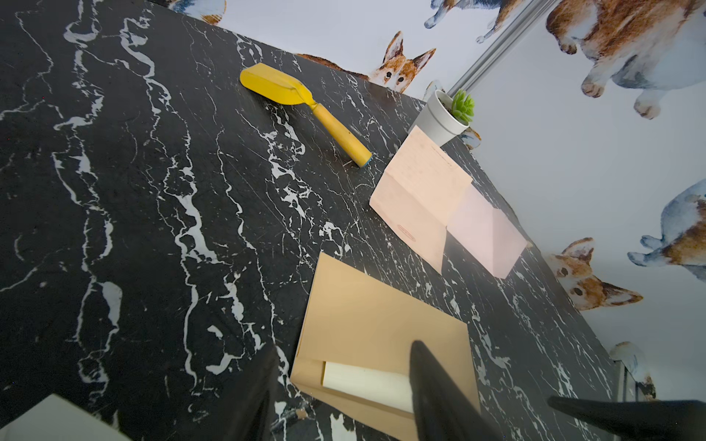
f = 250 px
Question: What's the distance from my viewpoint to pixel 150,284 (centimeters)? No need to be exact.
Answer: Around 17 cm.

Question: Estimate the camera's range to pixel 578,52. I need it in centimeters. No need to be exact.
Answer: 55 cm, roughly.

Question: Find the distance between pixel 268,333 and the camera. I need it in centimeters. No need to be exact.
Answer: I'd say 19 cm.

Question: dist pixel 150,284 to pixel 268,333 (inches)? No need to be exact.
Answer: roughly 3 in

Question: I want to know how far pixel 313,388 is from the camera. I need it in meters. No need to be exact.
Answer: Approximately 0.19 m.

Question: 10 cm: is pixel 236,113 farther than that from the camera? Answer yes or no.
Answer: yes

